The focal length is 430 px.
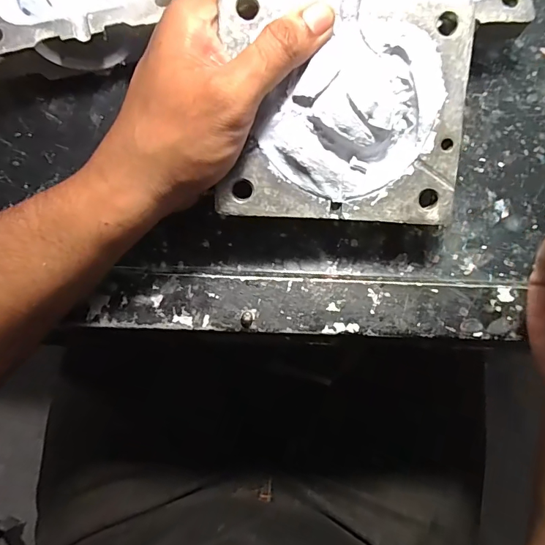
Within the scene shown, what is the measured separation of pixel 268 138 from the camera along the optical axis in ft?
0.701

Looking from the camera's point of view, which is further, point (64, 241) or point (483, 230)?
point (483, 230)

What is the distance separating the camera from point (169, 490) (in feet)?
1.578

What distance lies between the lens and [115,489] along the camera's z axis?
46.6 cm

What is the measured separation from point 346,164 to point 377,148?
0.020 m

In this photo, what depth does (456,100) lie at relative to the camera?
0.688 feet

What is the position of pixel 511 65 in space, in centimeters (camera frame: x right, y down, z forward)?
(17.1, -14.8, 28.3)

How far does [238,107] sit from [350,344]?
0.445 meters

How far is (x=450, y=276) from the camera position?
0.255 m

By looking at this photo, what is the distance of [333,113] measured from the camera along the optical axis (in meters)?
0.201

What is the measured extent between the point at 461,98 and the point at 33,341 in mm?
262

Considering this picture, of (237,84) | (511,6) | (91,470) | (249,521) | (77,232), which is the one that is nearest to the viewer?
(237,84)

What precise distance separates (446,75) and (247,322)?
0.563 ft

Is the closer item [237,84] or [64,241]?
[237,84]

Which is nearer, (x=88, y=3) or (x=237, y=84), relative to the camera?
(x=237, y=84)

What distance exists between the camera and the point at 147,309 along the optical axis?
257 millimetres

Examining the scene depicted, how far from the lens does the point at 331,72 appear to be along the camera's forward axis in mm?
200

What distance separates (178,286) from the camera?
260 mm

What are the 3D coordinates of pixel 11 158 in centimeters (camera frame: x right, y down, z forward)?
(-16.3, -7.3, 27.6)

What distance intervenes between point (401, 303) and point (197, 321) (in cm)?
12.1

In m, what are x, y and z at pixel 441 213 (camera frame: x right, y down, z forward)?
(0.092, -0.033, 0.225)

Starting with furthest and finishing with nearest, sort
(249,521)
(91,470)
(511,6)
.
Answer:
(91,470) → (249,521) → (511,6)

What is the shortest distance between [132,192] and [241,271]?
8.3 centimetres
